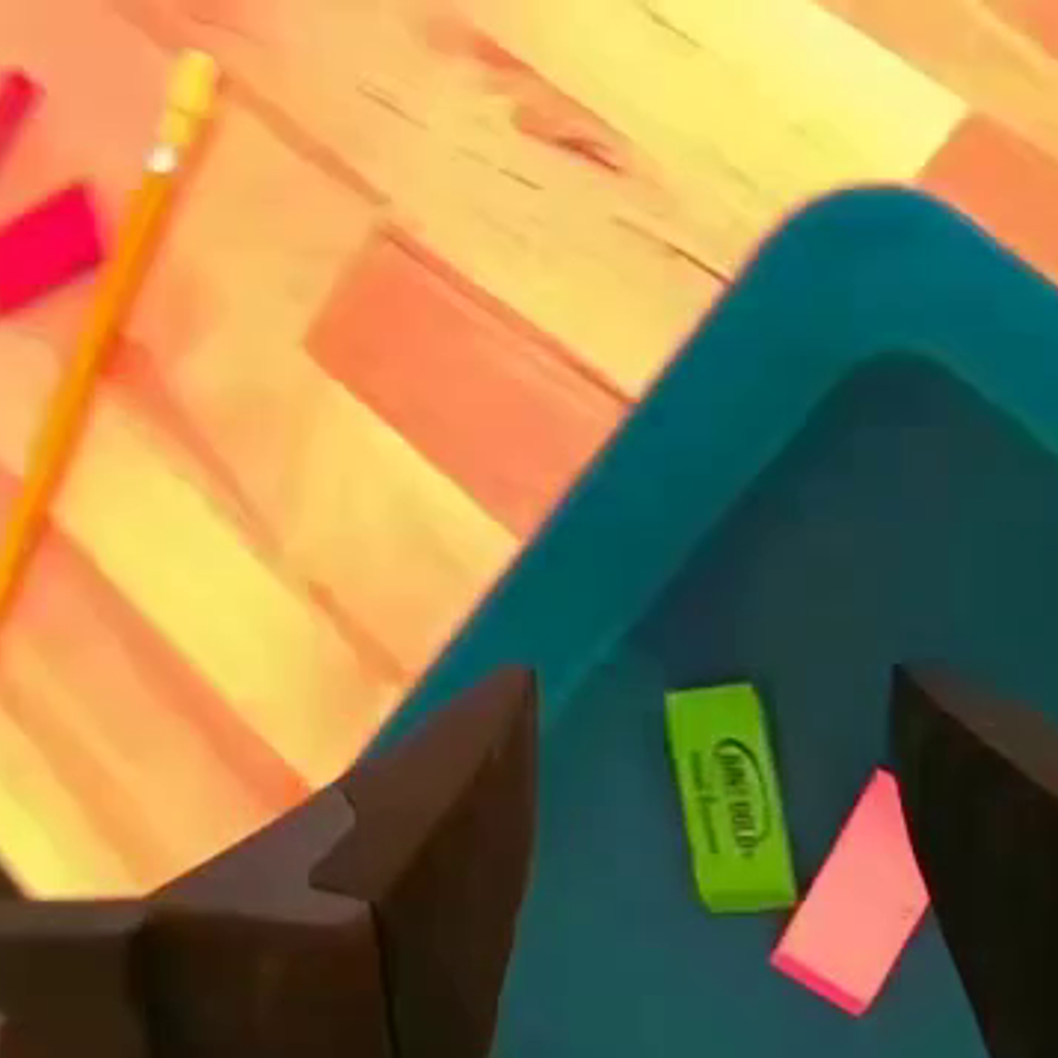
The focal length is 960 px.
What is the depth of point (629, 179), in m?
0.215
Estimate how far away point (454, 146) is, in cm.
22.8
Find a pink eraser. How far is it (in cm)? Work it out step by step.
Location: (843, 943)
Edge pixels: (824, 867), (916, 920)
Size in pixels = √((916 - 824)² + (920 - 867)²) = 106 px
True size ≈ 2.1 cm
Depth = focal length · true size / size in pixels = 960 · 2.1 / 106 = 19.0 cm
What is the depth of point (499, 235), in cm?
22.5
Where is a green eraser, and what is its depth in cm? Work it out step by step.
Location: (730, 819)
Edge pixels: (710, 689), (751, 910)
Size in pixels = √((751 - 710)² + (910 - 689)²) = 225 px
True size ≈ 4.9 cm
Depth = focal length · true size / size in pixels = 960 · 4.9 / 225 = 20.9 cm
